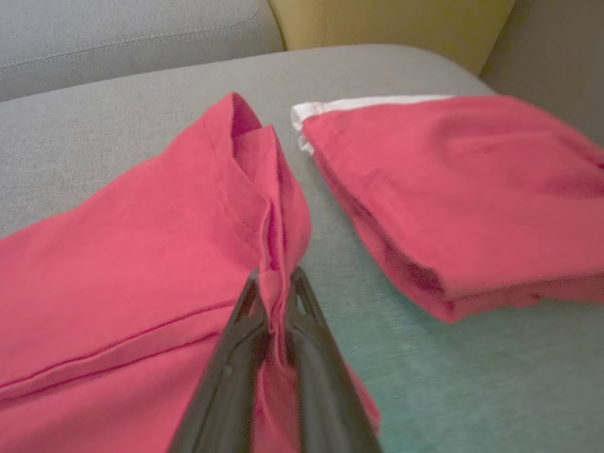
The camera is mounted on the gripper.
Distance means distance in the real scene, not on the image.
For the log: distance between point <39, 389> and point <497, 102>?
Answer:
28.1 centimeters
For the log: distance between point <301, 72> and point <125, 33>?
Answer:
29.7 centimeters
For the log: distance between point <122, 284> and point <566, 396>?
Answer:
21.0 centimeters
